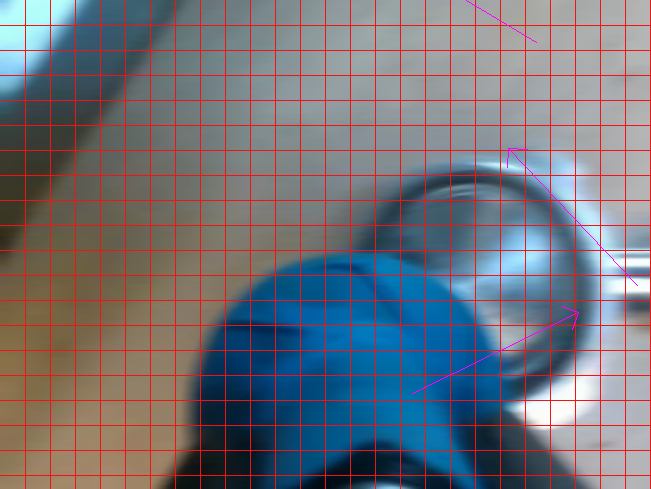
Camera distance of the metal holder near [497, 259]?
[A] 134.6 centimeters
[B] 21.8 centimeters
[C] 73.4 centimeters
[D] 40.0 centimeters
[B]
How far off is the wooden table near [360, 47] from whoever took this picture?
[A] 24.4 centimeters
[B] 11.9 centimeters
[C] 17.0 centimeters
[A]
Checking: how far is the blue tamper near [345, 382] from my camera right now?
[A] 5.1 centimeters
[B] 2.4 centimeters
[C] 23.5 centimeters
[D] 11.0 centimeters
[D]
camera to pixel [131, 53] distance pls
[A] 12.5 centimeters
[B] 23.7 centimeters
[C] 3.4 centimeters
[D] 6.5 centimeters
[B]
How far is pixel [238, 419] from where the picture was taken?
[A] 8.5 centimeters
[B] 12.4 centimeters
[B]
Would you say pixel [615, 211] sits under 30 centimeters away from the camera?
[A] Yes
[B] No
[A]
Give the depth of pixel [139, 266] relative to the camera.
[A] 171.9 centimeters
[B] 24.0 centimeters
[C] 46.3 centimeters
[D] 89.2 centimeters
[B]
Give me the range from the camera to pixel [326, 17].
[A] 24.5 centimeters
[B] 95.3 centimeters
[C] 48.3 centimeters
[A]
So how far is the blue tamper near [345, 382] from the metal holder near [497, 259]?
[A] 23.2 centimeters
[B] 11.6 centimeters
[B]
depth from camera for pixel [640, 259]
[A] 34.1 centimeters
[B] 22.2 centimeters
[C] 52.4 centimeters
[B]
